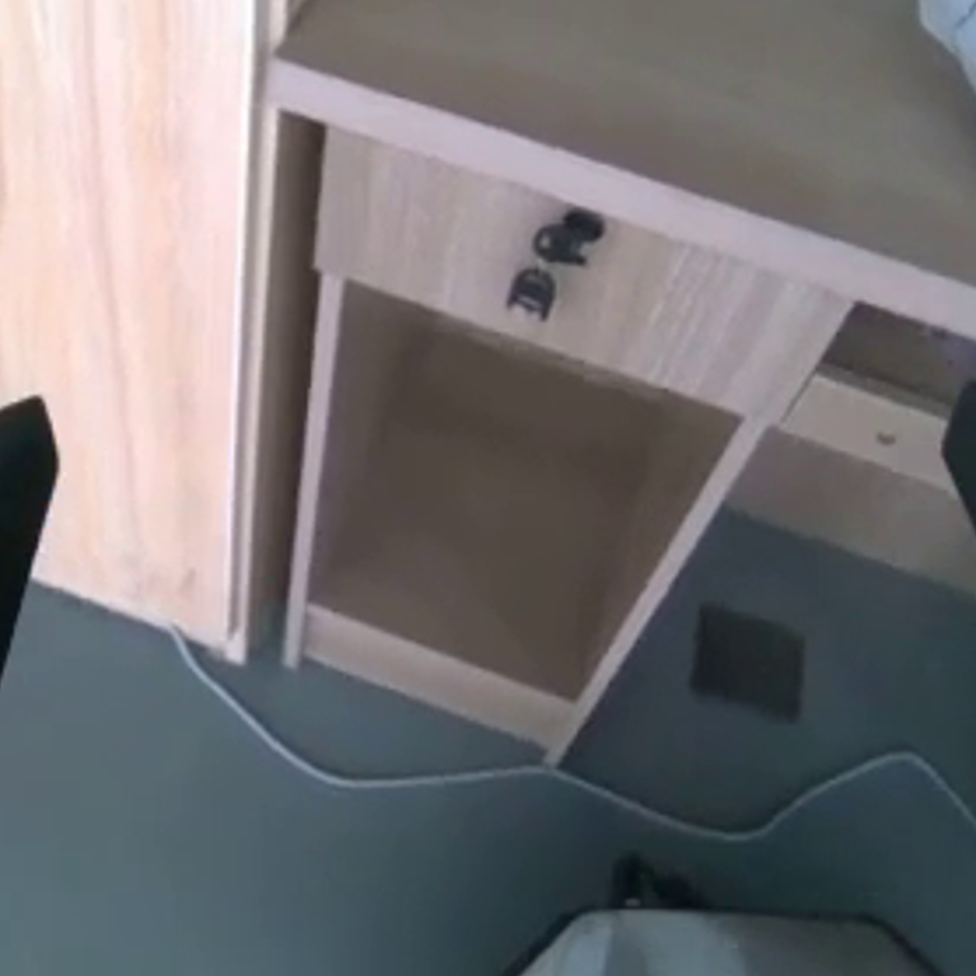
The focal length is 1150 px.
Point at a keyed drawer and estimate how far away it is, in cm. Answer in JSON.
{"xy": [446, 236], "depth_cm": 62.2}
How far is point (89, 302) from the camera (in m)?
0.73
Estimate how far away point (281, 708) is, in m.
1.09
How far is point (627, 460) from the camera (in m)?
1.14
